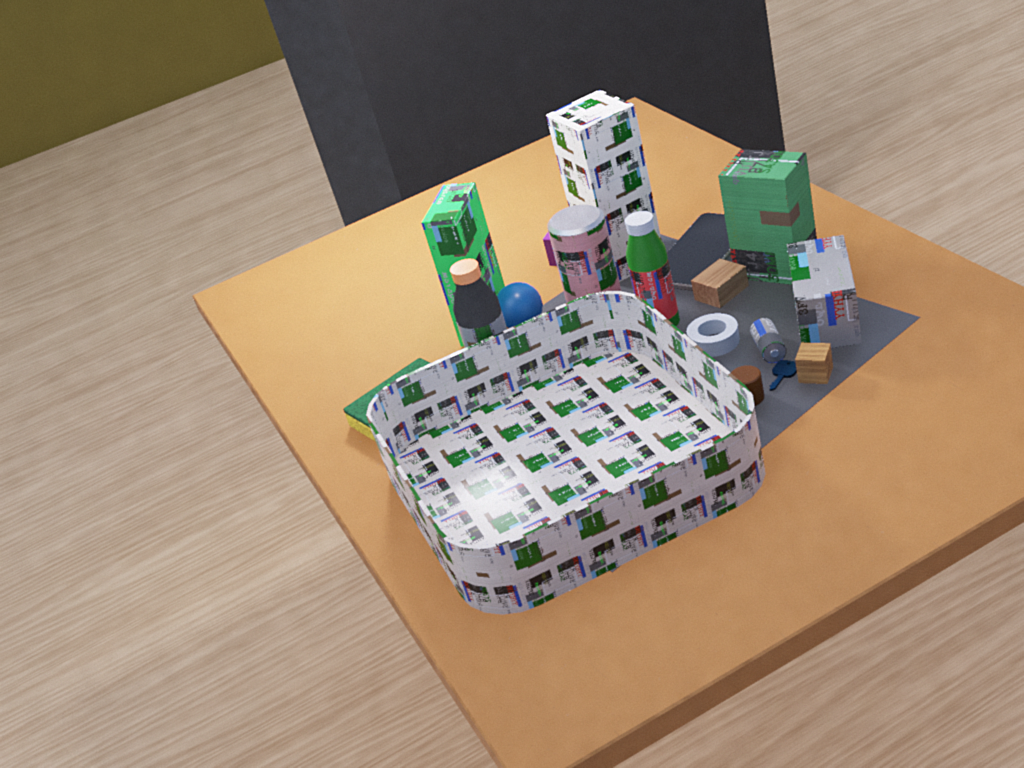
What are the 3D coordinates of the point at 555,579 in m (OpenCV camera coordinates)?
(0.039, 0.174, 1.158)

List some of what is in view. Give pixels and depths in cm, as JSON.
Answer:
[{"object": "bottle", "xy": [650, 266], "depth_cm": 141.9}, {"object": "battery", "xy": [768, 340], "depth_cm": 136.3}]

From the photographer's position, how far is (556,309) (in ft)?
4.615

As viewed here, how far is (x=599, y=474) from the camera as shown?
1.288 m

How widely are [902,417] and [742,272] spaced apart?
305 millimetres

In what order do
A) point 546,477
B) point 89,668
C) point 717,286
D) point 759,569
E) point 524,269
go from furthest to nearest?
point 89,668
point 524,269
point 717,286
point 546,477
point 759,569

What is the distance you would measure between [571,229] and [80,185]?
3.105m

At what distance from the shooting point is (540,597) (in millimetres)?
1160

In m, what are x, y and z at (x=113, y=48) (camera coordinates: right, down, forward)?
(-1.361, -1.146, 4.449)

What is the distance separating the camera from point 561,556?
114.8 centimetres

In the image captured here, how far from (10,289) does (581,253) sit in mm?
2640

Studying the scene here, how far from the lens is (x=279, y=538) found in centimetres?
244.6

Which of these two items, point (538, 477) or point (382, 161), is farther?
point (382, 161)

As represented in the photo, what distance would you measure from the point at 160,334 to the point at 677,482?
2.302m

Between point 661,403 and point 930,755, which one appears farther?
point 930,755

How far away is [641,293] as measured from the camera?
4.737 feet

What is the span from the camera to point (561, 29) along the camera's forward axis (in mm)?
2391

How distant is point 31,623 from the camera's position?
241.8cm
